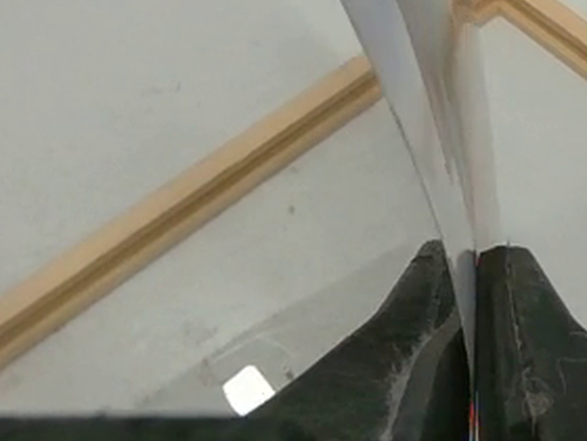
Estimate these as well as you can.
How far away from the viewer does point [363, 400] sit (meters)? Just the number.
0.085
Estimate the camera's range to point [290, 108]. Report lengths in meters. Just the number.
0.524
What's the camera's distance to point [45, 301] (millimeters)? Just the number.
492
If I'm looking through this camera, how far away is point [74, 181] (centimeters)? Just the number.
54.0
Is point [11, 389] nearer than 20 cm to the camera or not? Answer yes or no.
No
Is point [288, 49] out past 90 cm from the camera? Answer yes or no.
No
